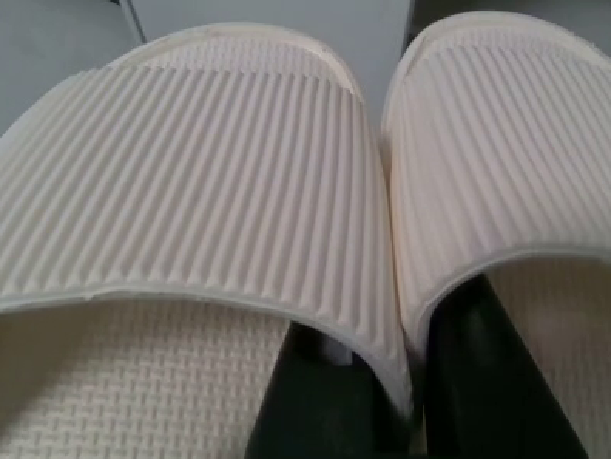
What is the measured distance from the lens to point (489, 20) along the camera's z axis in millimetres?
170

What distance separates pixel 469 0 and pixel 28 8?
86.2 cm

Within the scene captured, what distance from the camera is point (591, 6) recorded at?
1.472 feet

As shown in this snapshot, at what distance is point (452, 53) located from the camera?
14.9cm

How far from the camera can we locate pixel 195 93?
0.432 ft

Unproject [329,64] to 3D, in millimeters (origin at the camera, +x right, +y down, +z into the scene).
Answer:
(8, -56, 168)

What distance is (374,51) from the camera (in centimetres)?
40.7

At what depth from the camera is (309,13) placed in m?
0.409

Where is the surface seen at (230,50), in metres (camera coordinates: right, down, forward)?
(-0.025, -0.060, 0.171)

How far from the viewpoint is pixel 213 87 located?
134 mm

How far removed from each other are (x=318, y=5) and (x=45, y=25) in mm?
764

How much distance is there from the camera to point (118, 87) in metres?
0.135

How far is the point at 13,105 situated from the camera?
89.1cm

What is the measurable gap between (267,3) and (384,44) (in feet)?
0.351

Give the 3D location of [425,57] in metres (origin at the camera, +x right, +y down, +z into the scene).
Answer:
(0.039, -0.056, 0.160)
